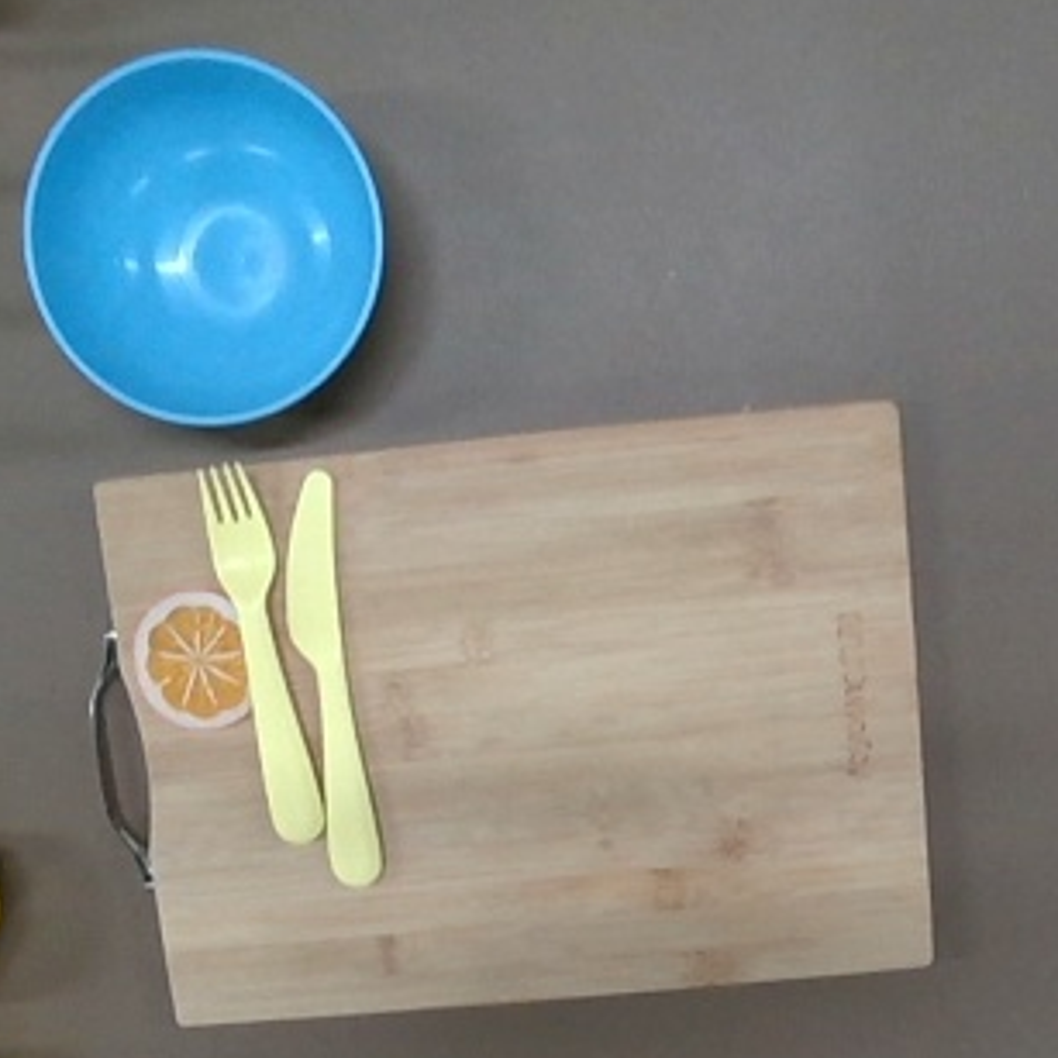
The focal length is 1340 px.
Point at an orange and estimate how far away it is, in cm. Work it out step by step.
Position in the image: (187, 663)
Opposite edges: (191, 594), (191, 728)
Span in the image = 728 - 594 = 134 px
True span ≈ 5.6 cm
Distance from the camera = focal length × true span / span in the image = 1340 × 5.6 / 134 = 56.0 cm
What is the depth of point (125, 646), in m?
0.553
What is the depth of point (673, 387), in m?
0.546
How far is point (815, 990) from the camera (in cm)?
58.1
